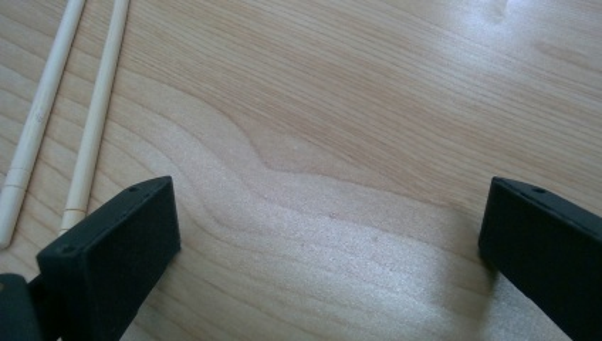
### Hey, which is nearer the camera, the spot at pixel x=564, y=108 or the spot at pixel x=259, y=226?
the spot at pixel x=259, y=226

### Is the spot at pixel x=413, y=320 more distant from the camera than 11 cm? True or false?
false

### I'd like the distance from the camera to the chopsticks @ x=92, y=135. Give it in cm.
11.3 cm

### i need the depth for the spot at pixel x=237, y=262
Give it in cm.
9.4 cm

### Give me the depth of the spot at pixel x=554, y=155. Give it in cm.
11.0 cm

